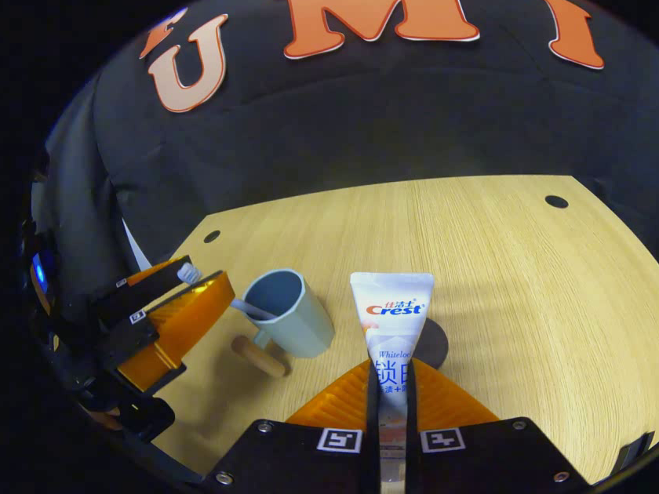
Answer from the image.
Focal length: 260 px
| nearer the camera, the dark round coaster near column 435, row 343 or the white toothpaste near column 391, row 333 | The white toothpaste |
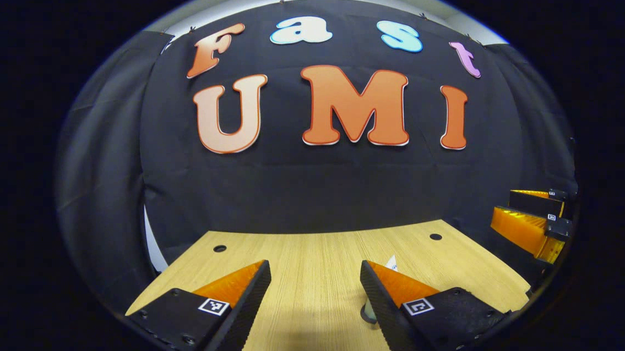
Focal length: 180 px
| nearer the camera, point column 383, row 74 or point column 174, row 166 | Point column 383, row 74 |
